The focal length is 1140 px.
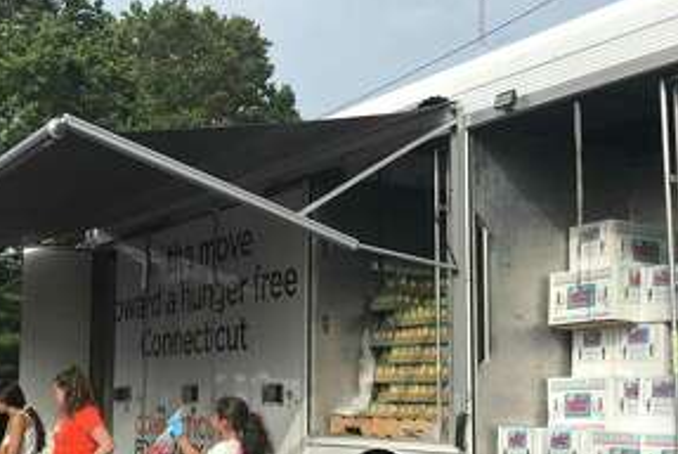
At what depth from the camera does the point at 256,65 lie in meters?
39.5

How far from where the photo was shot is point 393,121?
253 inches

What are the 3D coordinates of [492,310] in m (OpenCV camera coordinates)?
(0.80, 0.44, 6.04)

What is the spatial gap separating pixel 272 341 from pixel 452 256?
1994 millimetres

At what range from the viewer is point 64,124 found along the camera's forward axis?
5537 mm

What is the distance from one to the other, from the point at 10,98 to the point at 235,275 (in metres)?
14.9

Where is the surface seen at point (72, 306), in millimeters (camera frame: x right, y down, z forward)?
(-2625, 778, 11125)

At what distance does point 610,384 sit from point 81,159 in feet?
11.0

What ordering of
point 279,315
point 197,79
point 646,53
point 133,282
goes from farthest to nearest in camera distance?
point 197,79
point 133,282
point 279,315
point 646,53

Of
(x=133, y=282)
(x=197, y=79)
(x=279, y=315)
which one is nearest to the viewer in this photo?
(x=279, y=315)

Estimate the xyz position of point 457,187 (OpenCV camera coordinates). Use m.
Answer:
(0.64, -0.21, 6.28)

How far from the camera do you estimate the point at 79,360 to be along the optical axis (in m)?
10.9

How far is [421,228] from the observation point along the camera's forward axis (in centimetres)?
762

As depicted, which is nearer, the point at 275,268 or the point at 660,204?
the point at 660,204

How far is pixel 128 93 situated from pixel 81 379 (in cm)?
1707

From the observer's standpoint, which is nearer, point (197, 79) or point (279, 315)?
point (279, 315)

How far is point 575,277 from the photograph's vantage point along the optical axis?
19.6ft

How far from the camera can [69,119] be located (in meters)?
5.48

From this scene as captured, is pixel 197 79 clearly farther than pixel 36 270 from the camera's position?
Yes

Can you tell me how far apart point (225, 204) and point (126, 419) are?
7.88 feet

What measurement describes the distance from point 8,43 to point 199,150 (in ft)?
58.4

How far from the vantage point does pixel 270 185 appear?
786 centimetres

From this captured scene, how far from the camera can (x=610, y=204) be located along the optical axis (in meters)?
6.74
